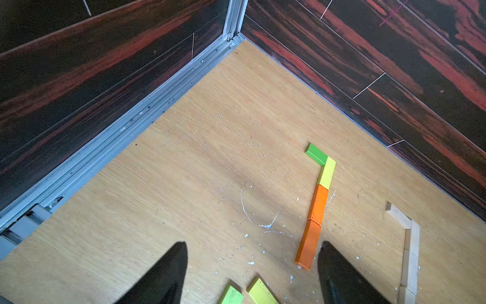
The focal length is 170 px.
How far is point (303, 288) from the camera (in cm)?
33.8
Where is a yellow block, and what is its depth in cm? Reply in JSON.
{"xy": [324, 178], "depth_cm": 44.2}
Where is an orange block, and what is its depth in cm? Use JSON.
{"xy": [306, 252], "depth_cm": 35.4}
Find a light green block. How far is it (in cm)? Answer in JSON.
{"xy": [316, 154], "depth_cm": 46.3}
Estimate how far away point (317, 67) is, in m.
0.53
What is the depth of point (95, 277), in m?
0.25
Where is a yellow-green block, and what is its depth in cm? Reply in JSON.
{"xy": [257, 289], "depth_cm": 31.0}
